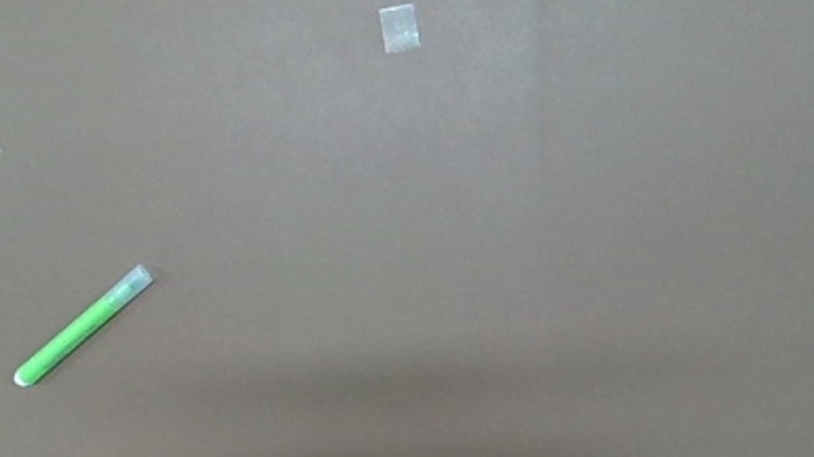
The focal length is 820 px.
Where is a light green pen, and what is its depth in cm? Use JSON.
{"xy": [81, 331], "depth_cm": 61.0}
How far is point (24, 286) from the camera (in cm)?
61.4
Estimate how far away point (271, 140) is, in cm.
57.9
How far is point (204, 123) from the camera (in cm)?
58.2
